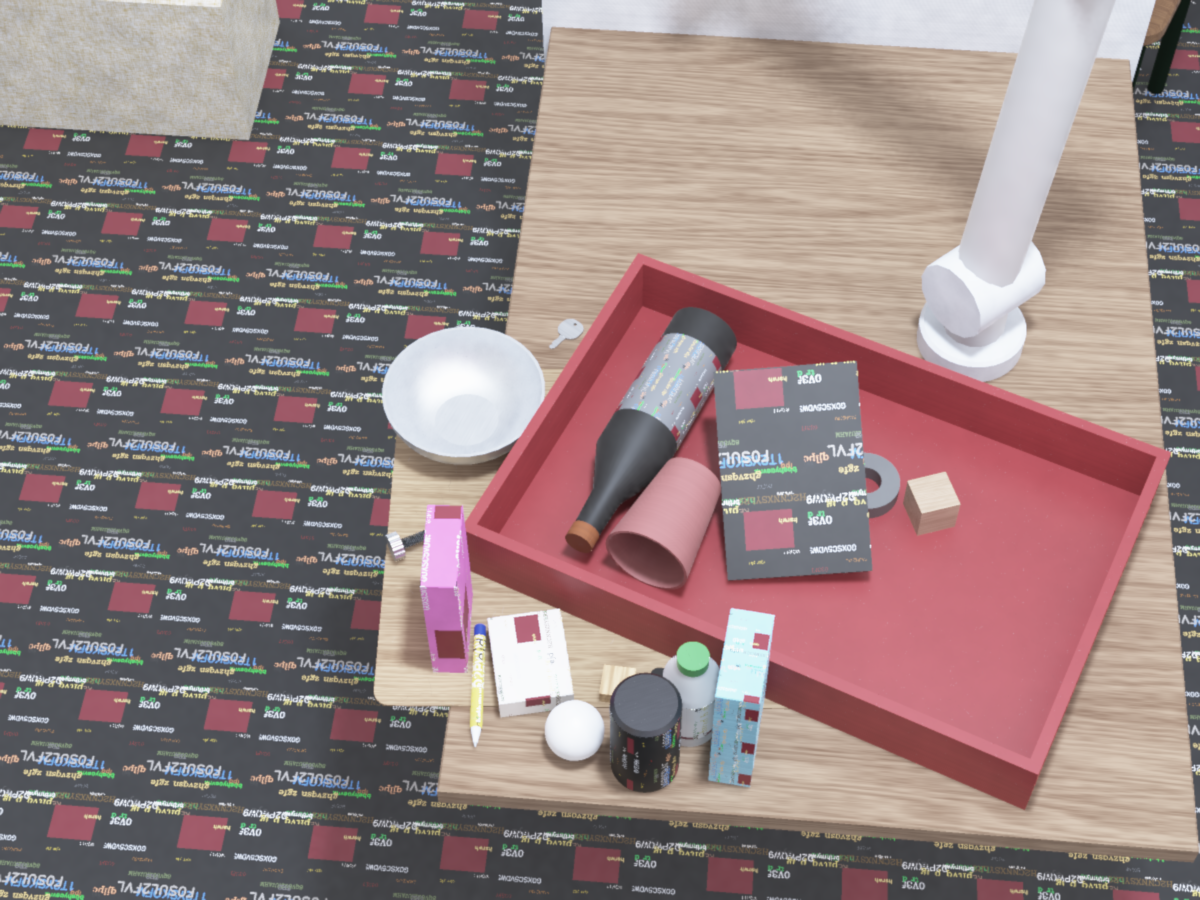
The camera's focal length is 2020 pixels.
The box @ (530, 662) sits 1.96 m from the camera.
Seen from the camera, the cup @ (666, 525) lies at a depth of 1.98 m.
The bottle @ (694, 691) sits 1.86 m from the camera.
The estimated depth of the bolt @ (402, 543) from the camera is 2.05 m.
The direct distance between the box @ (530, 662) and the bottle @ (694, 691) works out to 0.18 m.
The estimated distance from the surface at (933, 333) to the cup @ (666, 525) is 0.41 m.
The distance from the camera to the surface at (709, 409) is 2.16 m.
